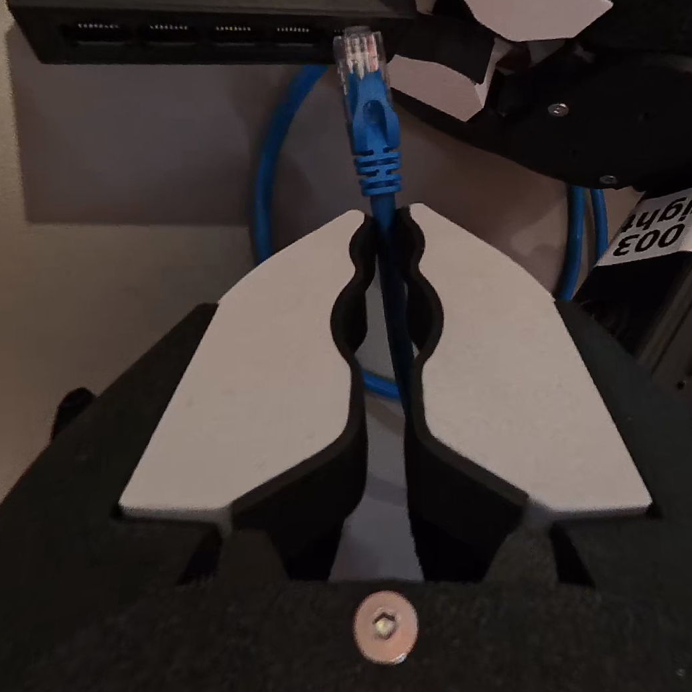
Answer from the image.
<question>What distance is there between the spot at pixel x=113, y=411 and the spot at pixel x=73, y=5? [cm]</question>
<answer>7.7 centimeters.</answer>
<question>what depth is the spot at pixel x=96, y=576 at
[cm]</question>
<answer>6.4 centimeters.</answer>
<question>Please report how much more distance separates the camera from the spot at pixel x=73, y=5 than from the spot at pixel x=485, y=490. [cm]</question>
<answer>2.8 centimeters.</answer>
<question>How far is the spot at pixel x=462, y=293 from where the picture was taken? [cm]</question>
<answer>9.5 centimeters.</answer>
